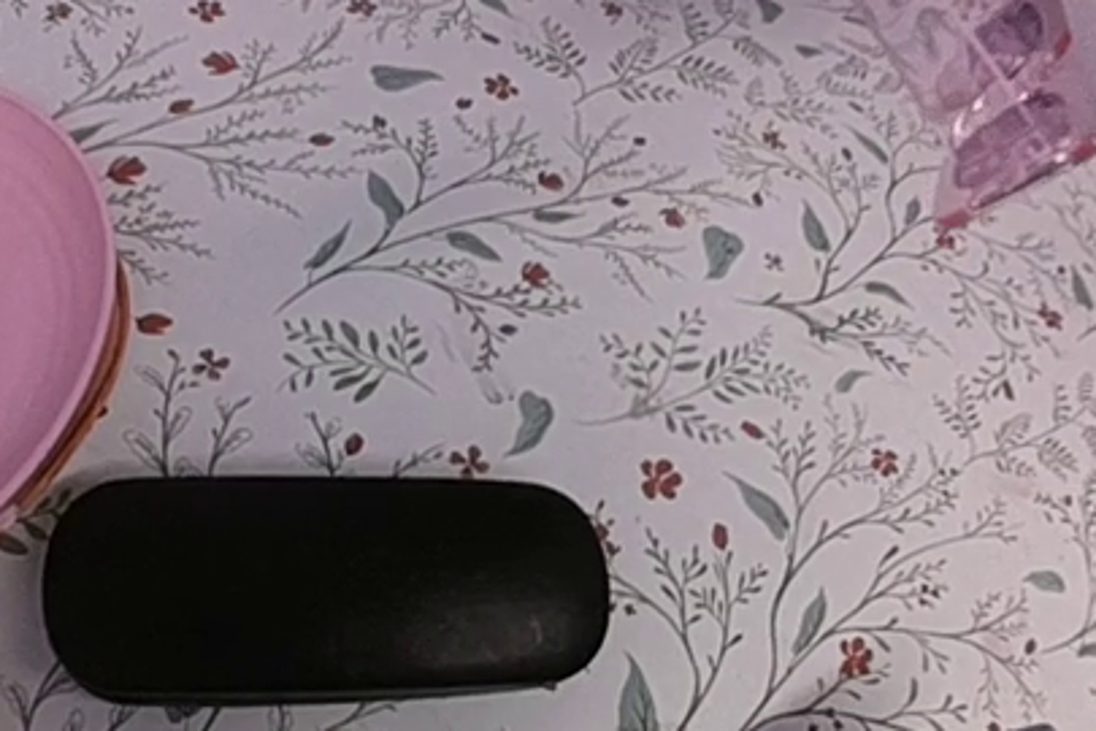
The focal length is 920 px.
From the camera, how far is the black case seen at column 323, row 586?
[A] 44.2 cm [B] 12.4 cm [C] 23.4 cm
C
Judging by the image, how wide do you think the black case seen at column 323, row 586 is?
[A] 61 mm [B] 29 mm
A
